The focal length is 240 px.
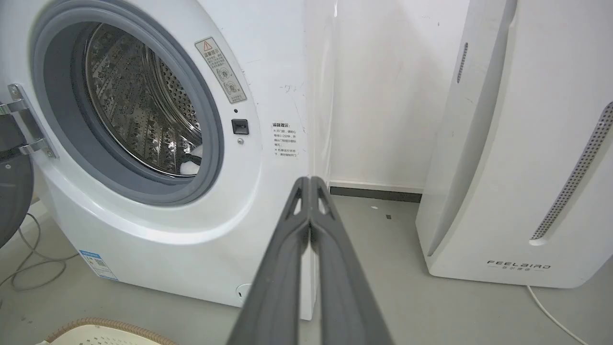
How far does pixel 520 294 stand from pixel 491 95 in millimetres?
543

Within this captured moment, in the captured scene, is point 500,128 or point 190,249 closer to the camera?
point 500,128

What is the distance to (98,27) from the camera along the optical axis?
376 millimetres

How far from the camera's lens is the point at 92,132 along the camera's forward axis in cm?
46.7

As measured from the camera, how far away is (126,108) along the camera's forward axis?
61.7cm

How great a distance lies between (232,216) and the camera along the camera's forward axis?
1.394 ft

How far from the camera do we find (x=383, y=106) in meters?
0.760

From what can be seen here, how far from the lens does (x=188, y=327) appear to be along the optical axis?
555mm

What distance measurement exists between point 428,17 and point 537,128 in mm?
423

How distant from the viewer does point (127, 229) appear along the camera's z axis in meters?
0.489

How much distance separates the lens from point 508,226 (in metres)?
0.491

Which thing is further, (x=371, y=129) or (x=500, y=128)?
(x=371, y=129)

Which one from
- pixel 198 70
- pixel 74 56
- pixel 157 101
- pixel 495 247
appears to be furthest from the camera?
pixel 157 101

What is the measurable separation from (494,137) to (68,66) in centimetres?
76.0

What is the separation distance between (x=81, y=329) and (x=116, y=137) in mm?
386

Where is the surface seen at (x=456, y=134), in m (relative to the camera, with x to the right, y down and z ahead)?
(0.331, -0.082, 0.505)

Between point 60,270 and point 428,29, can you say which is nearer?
point 428,29

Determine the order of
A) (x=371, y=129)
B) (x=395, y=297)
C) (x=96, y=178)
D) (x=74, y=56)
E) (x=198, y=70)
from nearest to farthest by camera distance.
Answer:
(x=198, y=70)
(x=74, y=56)
(x=96, y=178)
(x=395, y=297)
(x=371, y=129)

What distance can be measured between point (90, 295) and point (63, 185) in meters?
0.367

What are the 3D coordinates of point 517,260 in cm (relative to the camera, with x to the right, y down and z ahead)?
(50.9, 21.2, 54.1)

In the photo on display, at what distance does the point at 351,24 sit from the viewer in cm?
66.3

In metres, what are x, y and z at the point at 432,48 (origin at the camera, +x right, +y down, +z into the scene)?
(0.365, -0.350, 0.656)

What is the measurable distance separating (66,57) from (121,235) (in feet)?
1.151
